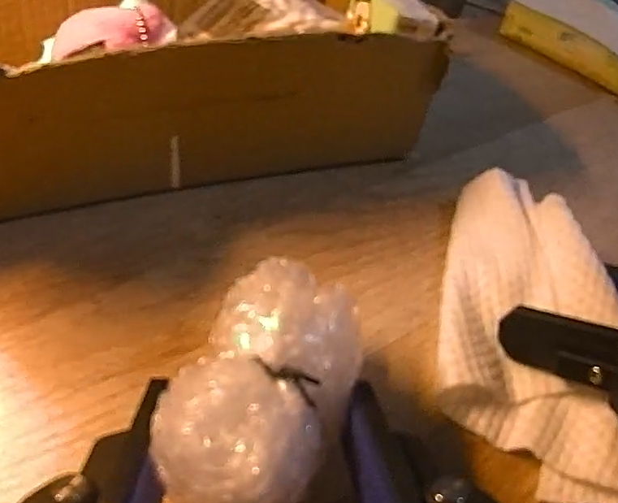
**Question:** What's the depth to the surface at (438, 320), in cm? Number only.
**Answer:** 16.8

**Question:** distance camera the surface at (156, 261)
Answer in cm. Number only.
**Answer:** 16.8

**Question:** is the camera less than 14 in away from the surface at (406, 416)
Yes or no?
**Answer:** yes

